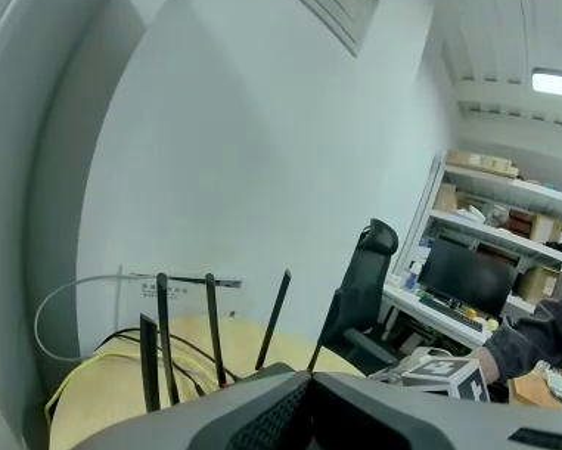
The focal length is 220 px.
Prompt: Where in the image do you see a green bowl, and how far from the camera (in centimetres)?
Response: I can't answer that: there isn't a green bowl in the photo.

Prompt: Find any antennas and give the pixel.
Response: x=151, y=360

